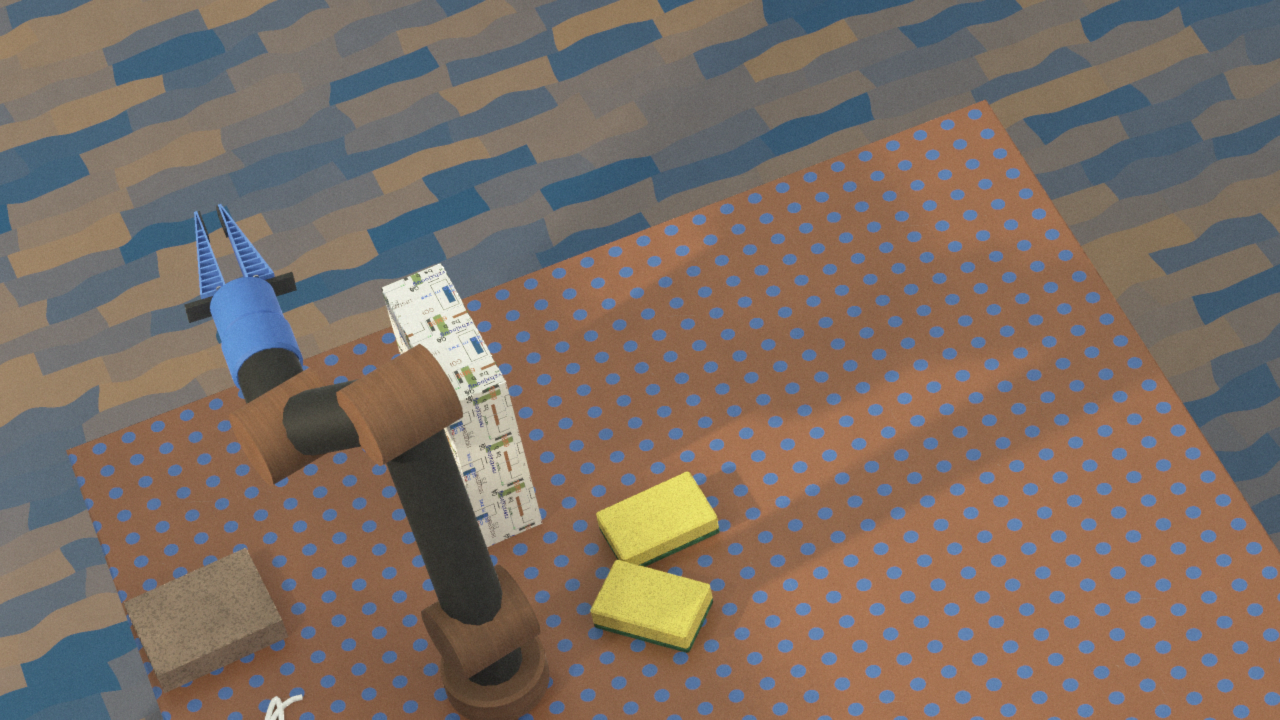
Q1. Estimate the camera's range to the sponge at 652,606. Measure in metres.
A1. about 3.18 metres

Q2. How far from the camera would you say the box at 481,397 is in metres?
A2. about 3.13 metres

Q3. I want to know how far the point at 754,275 is from the sponge at 652,606. Measure in metres.
A3. about 0.42 metres

Q4. is the point at 492,473 closer than 7 metres to the camera
A4. yes

Q5. From the camera, how far is the point at 855,50 in metres?
A5. about 4.66 metres

Q6. Next: the point at 754,275 or the point at 19,92, which is closer to the camera?
A6. the point at 754,275

